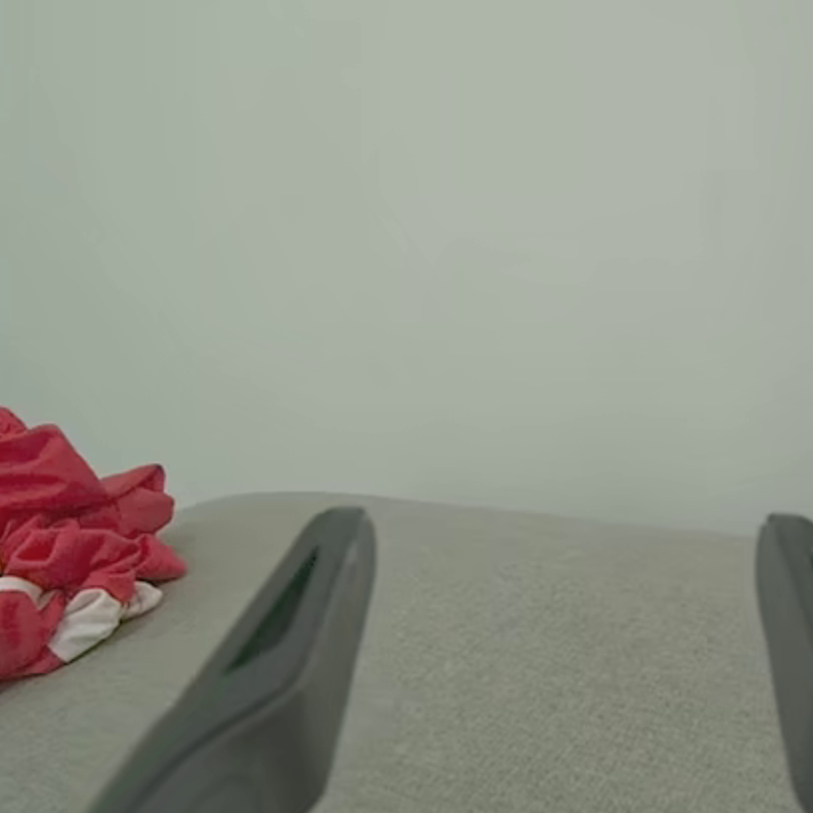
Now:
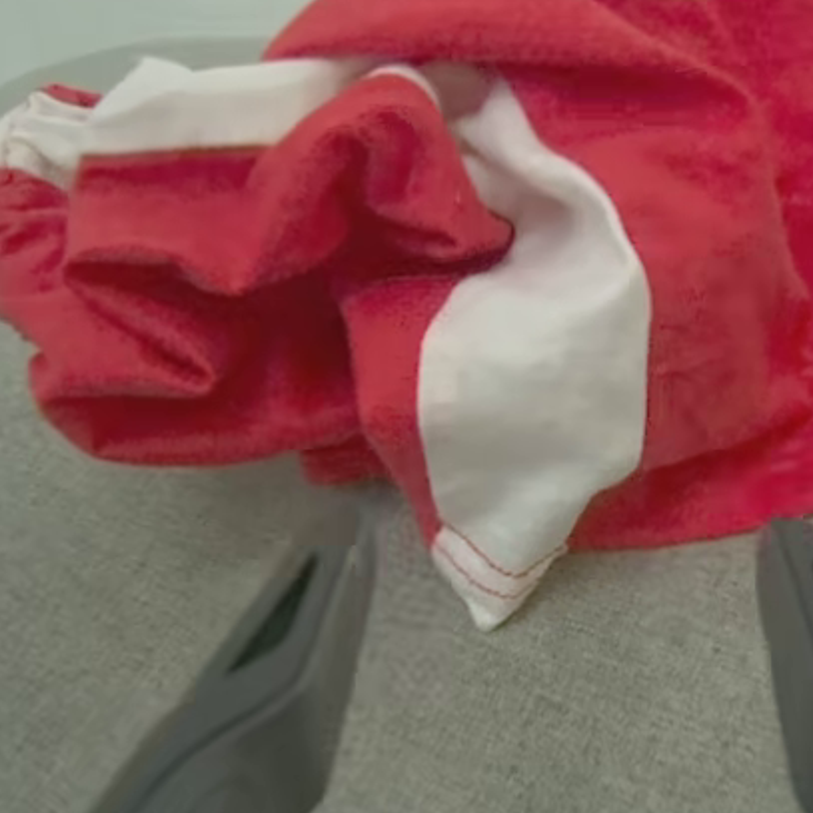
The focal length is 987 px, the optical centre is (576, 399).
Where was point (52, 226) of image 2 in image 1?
out of view
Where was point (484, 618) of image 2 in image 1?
out of view
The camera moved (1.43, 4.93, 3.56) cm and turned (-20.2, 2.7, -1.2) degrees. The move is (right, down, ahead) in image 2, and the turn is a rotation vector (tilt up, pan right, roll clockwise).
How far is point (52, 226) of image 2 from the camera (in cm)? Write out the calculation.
Same point in image 1: out of view, so can't triangulate
Depth ≈ 17.5 cm
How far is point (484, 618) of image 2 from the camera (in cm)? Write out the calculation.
Same point in image 1: out of view, so can't triangulate
Depth ≈ 18.5 cm
